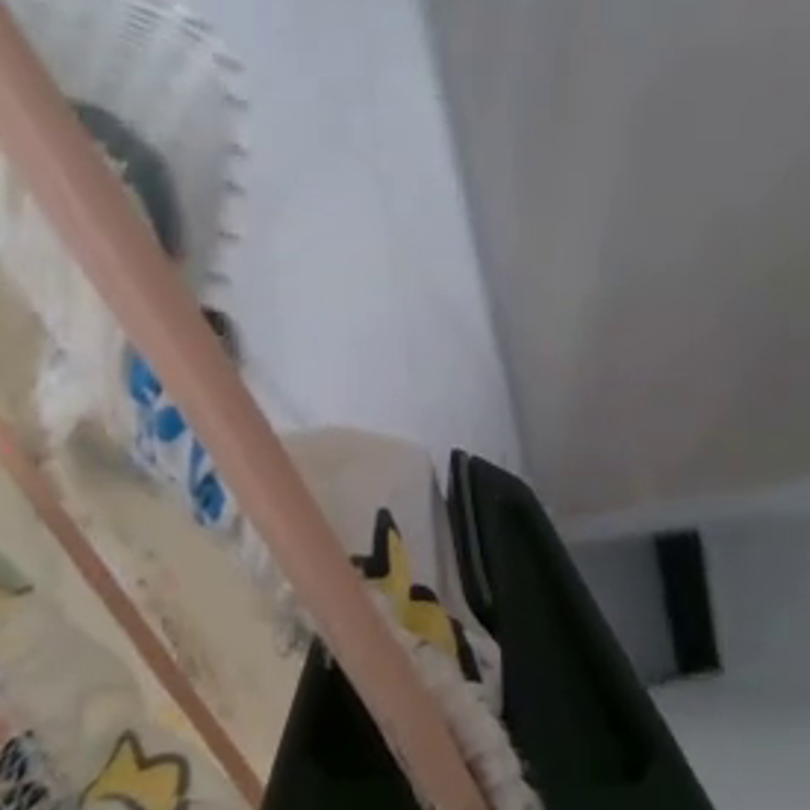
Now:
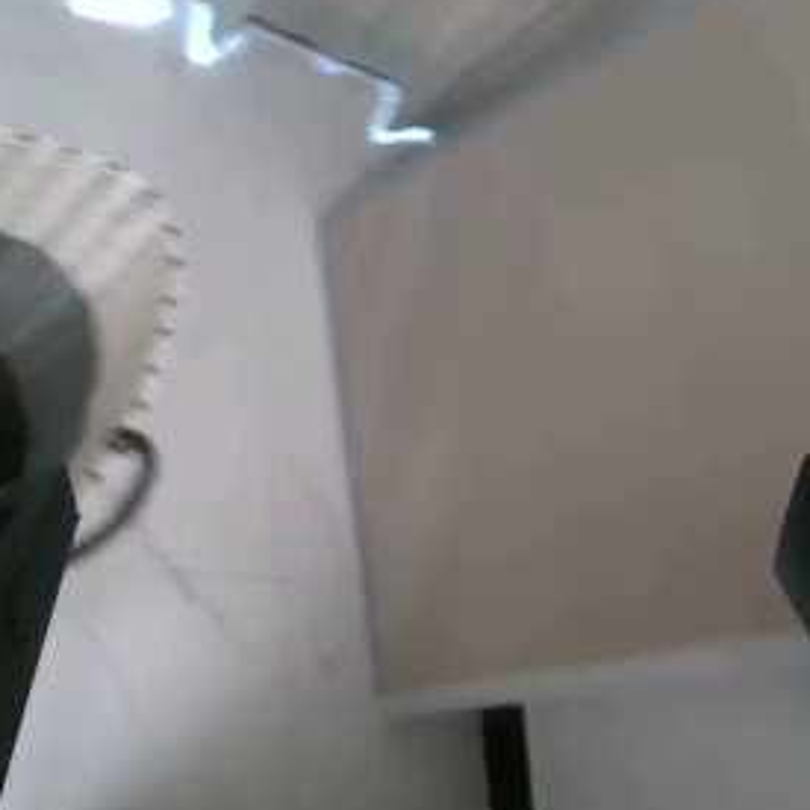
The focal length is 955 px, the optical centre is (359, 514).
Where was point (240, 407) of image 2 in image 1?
[357, 237]
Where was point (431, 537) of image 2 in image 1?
[581, 353]
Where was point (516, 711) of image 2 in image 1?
[693, 537]
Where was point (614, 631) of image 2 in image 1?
[794, 445]
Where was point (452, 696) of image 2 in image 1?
[617, 523]
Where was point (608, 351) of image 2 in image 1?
[773, 113]
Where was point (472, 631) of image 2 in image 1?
[634, 453]
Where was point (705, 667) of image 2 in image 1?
out of view
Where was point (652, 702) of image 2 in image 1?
out of view
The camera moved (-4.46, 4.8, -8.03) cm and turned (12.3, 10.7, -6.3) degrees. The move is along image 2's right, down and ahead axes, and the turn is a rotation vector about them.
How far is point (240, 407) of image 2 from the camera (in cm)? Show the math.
Same point in image 1: (357, 237)
Lens distortion: small
Without the rotation = (357, 237) rotated by (-12.3, -10.7, 6.3) degrees = (199, 439)
Parallax in x = 199 - 240 = -41 px
Pixels from centre = 199 - 359 = -160 px
Depth = (focal length · move right - pixels from centre · move ahead) / parallax = (955 · (-4.46) - (-160) · (-8.03)) / (-41) = (-4259.3 - 1284.8) / (-41) = -5544.1 / (-41) = 135.2 cm
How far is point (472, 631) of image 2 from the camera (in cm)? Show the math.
Same point in image 1: (634, 453)
Lens distortion: small
Without the rotation = (634, 453) rotated by (-12.3, -10.7, 6.3) degrees = (444, 678)
Parallax in y = 678 - 631 = 47 px
Pixels from centre = 678 - 514 = 164 px
Depth = (focal length · move down - pixels from centre · move ahead) / parallax = (955 · 4.8 - 164 · (-8.03)) / 47 = (4584 - (-1316.92)) / 47 = 5900.92 / 47 = 125.6 cm
